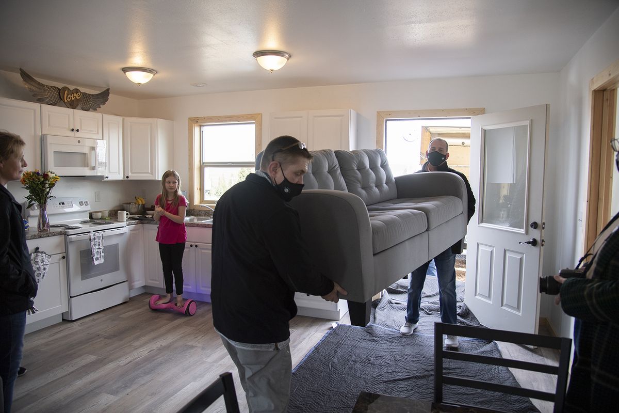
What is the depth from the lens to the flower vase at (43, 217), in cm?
400.0
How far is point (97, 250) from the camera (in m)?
4.230
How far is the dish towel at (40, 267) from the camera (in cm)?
347.7
